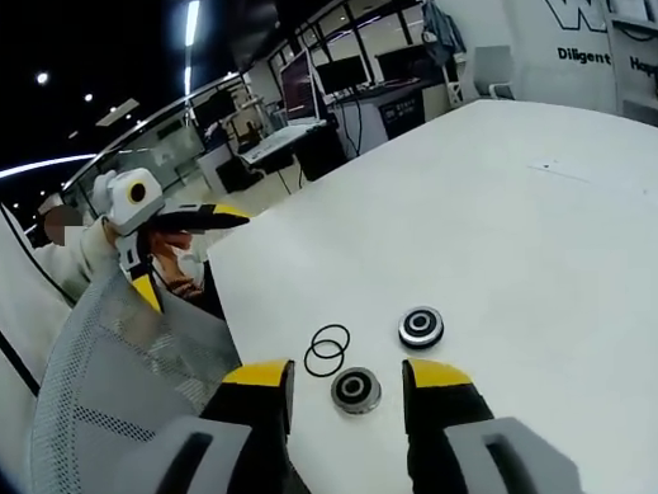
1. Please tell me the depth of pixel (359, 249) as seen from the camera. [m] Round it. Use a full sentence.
In this image, the depth of pixel (359, 249) is roughly 0.39 meters.
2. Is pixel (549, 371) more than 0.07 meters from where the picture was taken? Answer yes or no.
Yes.
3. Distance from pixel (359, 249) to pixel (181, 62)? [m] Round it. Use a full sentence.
Going straight from pixel (181, 62) to pixel (359, 249) covers 5.08 meters.
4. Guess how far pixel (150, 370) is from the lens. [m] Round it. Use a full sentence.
Relative to the camera, pixel (150, 370) sits at a depth of 0.21 meters.
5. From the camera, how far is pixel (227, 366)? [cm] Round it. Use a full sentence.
The estimated depth of pixel (227, 366) from the camera is 31 centimeters.
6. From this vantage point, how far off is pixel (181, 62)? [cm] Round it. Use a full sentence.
Looking through the camera, pixel (181, 62) is about 335 centimeters away.
